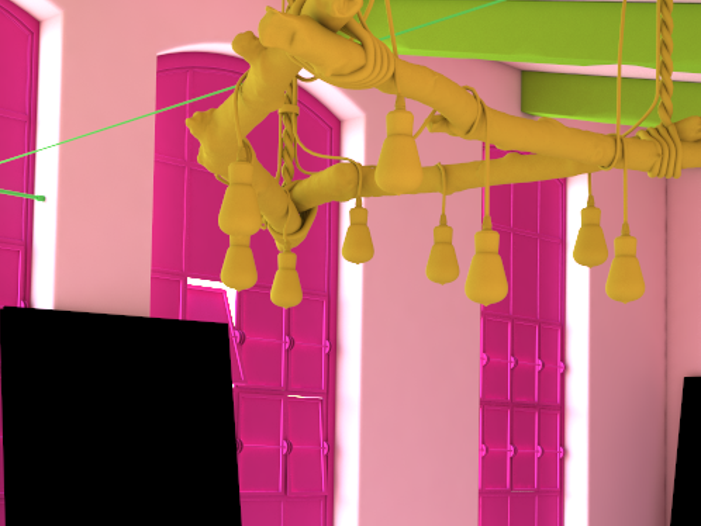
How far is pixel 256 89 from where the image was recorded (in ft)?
9.47

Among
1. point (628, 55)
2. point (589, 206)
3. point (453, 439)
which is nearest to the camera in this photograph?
point (589, 206)

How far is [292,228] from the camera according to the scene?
13.5 feet

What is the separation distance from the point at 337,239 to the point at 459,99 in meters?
4.39

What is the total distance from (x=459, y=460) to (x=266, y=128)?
235cm

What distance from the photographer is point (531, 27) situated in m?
6.13

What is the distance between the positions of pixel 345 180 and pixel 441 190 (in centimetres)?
31

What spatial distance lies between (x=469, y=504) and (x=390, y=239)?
5.67 feet

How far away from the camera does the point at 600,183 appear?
9.04m

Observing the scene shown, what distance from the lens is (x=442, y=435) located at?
7.53 metres

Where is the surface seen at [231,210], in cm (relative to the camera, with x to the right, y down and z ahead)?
(-27, -12, 289)

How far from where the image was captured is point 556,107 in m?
8.21

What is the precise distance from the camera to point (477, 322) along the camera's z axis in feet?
25.8

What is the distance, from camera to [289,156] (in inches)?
165

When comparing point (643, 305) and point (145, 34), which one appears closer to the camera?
point (145, 34)

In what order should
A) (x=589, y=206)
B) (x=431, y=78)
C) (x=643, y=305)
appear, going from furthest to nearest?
(x=643, y=305)
(x=589, y=206)
(x=431, y=78)

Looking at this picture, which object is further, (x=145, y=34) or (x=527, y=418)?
(x=527, y=418)

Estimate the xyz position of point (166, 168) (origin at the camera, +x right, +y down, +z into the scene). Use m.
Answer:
(-0.95, -0.49, 6.46)

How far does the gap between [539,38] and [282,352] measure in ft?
7.14

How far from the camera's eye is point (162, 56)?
6489 mm

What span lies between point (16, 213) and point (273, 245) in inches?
64.5

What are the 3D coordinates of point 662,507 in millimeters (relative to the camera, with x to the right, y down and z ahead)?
(2327, 1823, 9308)

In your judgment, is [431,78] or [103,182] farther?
[103,182]
